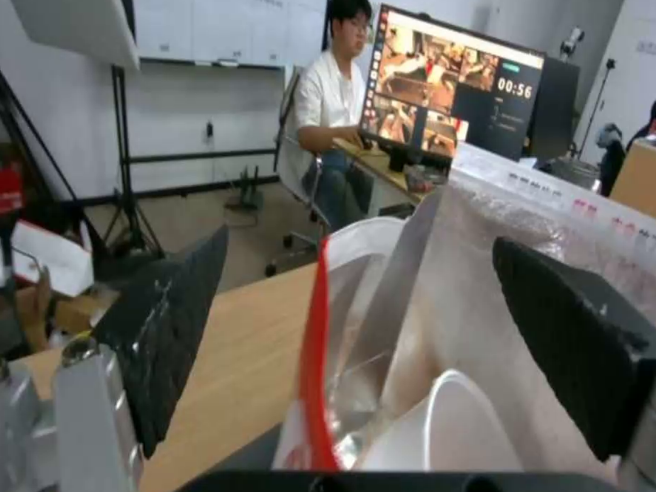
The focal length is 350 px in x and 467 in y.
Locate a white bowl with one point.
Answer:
(452,444)

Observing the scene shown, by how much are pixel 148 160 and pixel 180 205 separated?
368 mm

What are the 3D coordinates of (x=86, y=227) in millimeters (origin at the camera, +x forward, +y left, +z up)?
(2002, 1404, 80)

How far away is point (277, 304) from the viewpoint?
688mm

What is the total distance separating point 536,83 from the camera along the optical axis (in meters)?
1.275

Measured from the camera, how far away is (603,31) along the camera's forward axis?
15.305ft

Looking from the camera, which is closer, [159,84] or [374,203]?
[374,203]

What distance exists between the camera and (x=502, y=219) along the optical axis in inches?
14.67

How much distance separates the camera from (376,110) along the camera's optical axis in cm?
132.5

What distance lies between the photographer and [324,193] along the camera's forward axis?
6.380 ft

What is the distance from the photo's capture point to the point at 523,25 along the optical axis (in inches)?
184.03

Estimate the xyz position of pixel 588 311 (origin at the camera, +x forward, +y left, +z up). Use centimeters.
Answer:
(8.3, -6.4, -1.2)

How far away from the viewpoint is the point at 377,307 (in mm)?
369

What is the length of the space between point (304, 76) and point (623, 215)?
1.791 meters

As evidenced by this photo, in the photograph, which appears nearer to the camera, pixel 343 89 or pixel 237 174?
pixel 343 89

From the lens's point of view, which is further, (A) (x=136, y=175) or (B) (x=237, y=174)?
(B) (x=237, y=174)

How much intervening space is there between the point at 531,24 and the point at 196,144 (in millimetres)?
4713

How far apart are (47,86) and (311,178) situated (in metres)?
1.741
